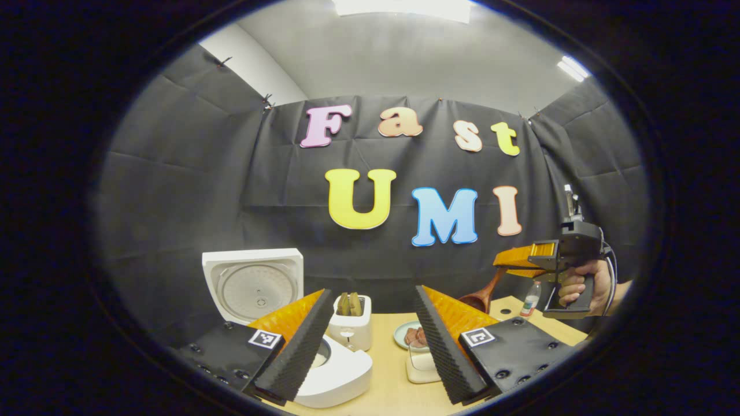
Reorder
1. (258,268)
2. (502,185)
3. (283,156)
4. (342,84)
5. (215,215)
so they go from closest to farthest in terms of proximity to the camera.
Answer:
(258,268) → (215,215) → (502,185) → (283,156) → (342,84)

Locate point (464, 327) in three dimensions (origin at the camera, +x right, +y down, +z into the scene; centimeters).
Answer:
(5.4, 7.7, 7.7)

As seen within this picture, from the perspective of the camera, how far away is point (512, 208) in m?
0.837

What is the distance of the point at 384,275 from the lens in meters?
0.873

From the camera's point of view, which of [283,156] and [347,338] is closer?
[347,338]

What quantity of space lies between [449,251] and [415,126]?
806 mm

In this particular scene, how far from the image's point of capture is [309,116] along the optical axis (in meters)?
1.009

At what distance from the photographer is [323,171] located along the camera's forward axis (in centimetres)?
95.4

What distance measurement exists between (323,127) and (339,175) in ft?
1.288

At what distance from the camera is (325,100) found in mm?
1045

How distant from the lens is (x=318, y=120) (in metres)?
1.004

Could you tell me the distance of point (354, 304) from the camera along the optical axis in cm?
56.5

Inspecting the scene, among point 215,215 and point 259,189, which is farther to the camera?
point 259,189

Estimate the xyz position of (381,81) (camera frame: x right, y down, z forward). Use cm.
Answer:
(15.1, -213.1, 205.5)

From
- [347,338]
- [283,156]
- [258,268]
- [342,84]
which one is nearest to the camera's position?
[258,268]

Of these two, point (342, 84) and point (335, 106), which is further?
point (342, 84)

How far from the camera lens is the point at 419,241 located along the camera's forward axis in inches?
34.38

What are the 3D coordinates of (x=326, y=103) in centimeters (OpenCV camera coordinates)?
(-30.9, -83.4, 103.8)

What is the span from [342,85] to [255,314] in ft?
10.160

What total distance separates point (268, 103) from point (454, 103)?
1360 millimetres

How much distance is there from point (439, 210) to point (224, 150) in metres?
1.237

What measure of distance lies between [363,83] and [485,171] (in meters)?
2.387

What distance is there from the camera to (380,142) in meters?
0.960
